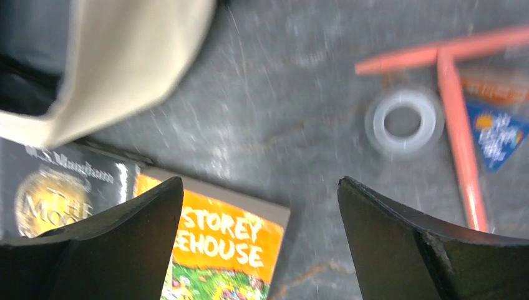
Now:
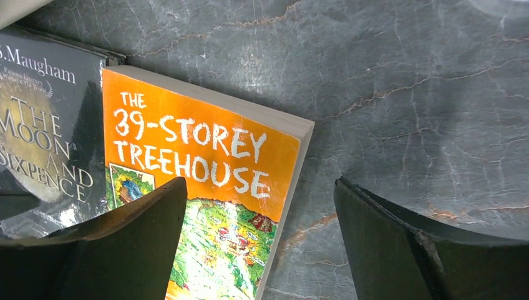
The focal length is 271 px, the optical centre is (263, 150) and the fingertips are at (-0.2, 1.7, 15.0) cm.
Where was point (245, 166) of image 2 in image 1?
[245, 245]
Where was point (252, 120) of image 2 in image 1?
[249, 212]
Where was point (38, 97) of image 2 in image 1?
[76, 191]
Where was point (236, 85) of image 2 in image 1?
[235, 184]
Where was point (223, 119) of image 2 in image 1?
[229, 211]
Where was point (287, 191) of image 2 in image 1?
[275, 262]
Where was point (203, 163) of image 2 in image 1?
[214, 243]
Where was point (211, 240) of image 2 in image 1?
[216, 299]
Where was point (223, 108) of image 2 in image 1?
[229, 203]
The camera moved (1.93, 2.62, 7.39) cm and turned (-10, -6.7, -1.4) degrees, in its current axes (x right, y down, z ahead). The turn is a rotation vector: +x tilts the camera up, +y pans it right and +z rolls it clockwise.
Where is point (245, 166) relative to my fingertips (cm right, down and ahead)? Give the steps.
Match in image 1: (245, 245)
Lens distortion: small
Corrected for the turn = (245, 245) rotated by (10, 6.7, 1.4) degrees = (275, 194)
Disparity in x = 275 - 245 = 30 px
Pixels from centre = 275 - 263 = 12 px
Depth = (focal length * move right - pixels from centre * move ahead) / disparity = (271 * 1.93 - 12 * 7.39) / 30 = (523.03 - 88.68) / 30 = 434.35 / 30 = 14.5 cm
Right of the camera = (x - centre x) * depth / focal length = (245 - 263) * 14.5 / 271 = -1.0 cm
Down from the camera = (y - centre y) * depth / focal length = (166 - 150) * 14.5 / 271 = 0.9 cm
Offset = (right, down, depth) - fingertips = (-1.0, 0.9, 14.5) - (-0.2, 1.7, 15.0) = (-0.8, -0.8, -0.5) cm
Would the fingertips close on that exact spot? yes
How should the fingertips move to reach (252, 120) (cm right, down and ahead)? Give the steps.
Match in image 1: (249, 212)
Lens distortion: small
Corrected for the turn = (249, 212) rotated by (10, 6.7, 1.4) degrees = (280, 164)
Disparity in y = 164 - 120 = 44 px
Pixels from centre = 164 - 150 = 14 px
Depth = (focal length * move down - pixels from centre * move ahead) / disparity = (271 * 2.62 - 14 * 7.39) / 44 = (710.02 - 103.46) / 44 = 606.56 / 44 = 13.8 cm
Right of the camera = (x - centre x) * depth / focal length = (252 - 263) * 13.8 / 271 = -0.6 cm
Down from the camera = (y - centre y) * depth / focal length = (120 - 150) * 13.8 / 271 = -1.5 cm
Offset = (right, down, depth) - fingertips = (-0.6, -1.5, 13.8) - (-0.2, 1.7, 15.0) = (-0.4, -3.2, -1.2) cm
Would the fingertips close on that exact spot? no
